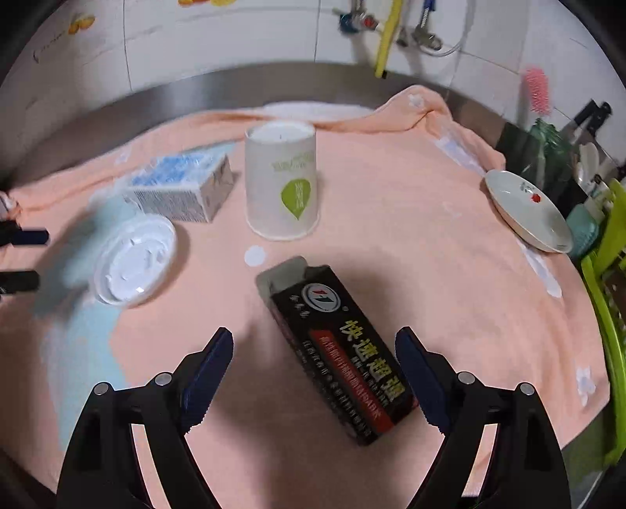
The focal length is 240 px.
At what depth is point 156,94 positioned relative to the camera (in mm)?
259

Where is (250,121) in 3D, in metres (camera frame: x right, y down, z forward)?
(-0.096, -0.223, 0.316)

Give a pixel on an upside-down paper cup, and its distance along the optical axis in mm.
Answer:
(281, 180), 162 mm

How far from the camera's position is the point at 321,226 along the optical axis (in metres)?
0.213

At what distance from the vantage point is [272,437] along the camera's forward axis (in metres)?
0.112

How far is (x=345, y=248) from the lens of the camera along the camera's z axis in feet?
0.654

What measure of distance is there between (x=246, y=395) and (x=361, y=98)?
18.66 inches

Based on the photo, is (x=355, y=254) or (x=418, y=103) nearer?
(x=355, y=254)

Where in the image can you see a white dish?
(526, 211)

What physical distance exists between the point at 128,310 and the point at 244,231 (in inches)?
4.88

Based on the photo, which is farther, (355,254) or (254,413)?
(355,254)

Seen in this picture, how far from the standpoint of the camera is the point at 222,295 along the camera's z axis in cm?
16.7

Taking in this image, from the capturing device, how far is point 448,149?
0.363 m

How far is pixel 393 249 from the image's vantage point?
20.1cm

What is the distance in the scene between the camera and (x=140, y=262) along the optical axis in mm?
179

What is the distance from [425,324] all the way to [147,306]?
213mm

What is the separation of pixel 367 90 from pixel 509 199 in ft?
1.021

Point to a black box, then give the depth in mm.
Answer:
[336,348], 130 mm

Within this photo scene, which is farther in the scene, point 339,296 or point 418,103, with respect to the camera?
point 418,103

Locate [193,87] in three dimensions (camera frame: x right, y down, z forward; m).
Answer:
(-0.193, -0.291, 0.277)
